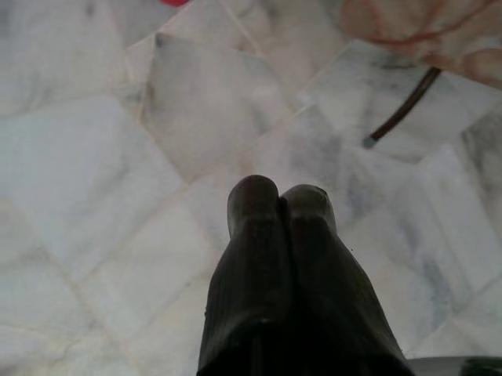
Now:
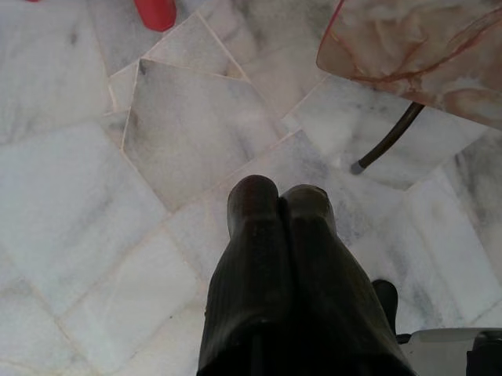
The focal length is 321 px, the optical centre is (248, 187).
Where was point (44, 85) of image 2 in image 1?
[60, 56]
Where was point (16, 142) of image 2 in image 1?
[33, 112]
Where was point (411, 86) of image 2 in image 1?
[430, 48]
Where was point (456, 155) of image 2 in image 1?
[464, 131]
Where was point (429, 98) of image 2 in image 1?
[447, 61]
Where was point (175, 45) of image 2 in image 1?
[190, 20]
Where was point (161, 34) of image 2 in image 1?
[177, 8]
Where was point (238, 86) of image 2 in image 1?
[252, 61]
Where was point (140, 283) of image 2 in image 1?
[156, 252]
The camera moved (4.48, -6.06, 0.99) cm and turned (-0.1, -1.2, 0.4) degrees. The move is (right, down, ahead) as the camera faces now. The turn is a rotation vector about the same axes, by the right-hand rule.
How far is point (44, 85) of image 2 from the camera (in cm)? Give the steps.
Same point in image 1: (60, 56)
Lens distortion: small
With the camera's turn undone = (60, 56) rotated by (0.1, 1.2, -0.4) degrees = (68, 58)
Shift in y = 58 - 85 = -27 px
Pixels from centre = 58 - 187 = -129 px
Depth = (focal length * move down - pixels from centre * move ahead) / shift = (321 * (-6.06) - (-129) * 0.99) / (-27) = (-1945.26 - (-127.71)) / (-27) = -1817.55 / (-27) = 67.3 cm
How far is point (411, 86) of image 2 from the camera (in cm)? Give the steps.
Same point in image 1: (430, 48)
Lens distortion: small
With the camera's turn undone = (430, 48) rotated by (0.1, 1.2, -0.4) degrees = (438, 44)
Shift in y = 44 - 86 = -42 px
Pixels from centre = 44 - 187 = -143 px
Depth = (focal length * move down - pixels from centre * move ahead) / shift = (321 * (-6.06) - (-143) * 0.99) / (-42) = (-1945.26 - (-141.57)) / (-42) = -1803.69 / (-42) = 42.9 cm
